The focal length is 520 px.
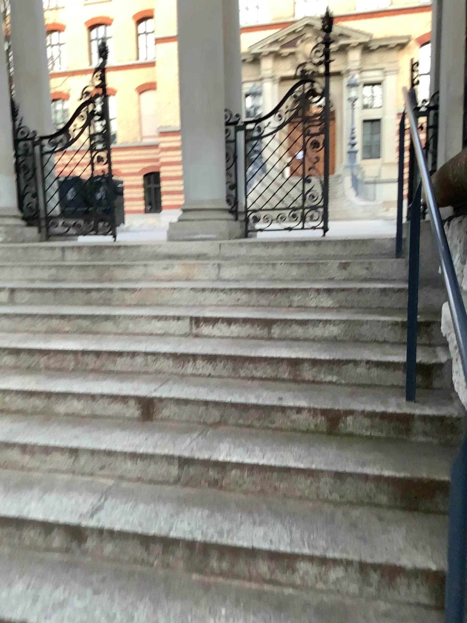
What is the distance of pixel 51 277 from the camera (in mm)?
3877

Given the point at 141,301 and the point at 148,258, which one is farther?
the point at 148,258

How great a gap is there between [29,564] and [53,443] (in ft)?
1.86

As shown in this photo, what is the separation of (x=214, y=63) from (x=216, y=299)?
2301mm

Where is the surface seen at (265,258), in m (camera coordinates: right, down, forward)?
(0.24, -0.34, 3.76)

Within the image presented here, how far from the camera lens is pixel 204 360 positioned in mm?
2852

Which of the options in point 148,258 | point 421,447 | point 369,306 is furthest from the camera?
point 148,258

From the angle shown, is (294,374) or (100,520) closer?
(100,520)

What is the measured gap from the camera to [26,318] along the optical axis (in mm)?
3447

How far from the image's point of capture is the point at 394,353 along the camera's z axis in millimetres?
2717

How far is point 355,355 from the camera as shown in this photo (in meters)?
2.73

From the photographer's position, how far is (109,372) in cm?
280

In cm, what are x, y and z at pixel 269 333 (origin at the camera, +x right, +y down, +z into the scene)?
(22, 17, 303)

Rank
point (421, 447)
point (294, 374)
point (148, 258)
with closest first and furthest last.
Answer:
point (421, 447)
point (294, 374)
point (148, 258)

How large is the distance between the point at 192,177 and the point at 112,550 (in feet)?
10.9

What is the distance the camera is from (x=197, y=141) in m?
4.46

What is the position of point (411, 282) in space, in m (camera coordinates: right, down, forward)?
(0.94, -0.12, 2.72)

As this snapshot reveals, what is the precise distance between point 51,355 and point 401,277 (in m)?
2.22

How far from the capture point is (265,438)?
2312mm

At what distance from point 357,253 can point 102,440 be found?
2.24m

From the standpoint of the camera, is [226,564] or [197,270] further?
[197,270]

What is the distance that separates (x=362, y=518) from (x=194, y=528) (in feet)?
2.01

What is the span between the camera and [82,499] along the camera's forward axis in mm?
2055
